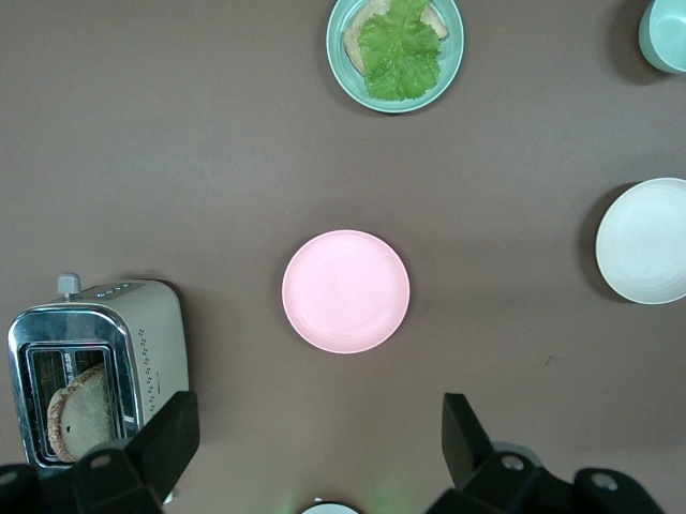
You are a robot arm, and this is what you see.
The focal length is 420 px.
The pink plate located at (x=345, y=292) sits 67 cm from the camera.
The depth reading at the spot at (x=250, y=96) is 63 cm.
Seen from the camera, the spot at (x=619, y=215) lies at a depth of 64 cm.
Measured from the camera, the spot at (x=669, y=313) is 68 cm away.
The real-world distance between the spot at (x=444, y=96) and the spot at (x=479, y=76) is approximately 6 cm.
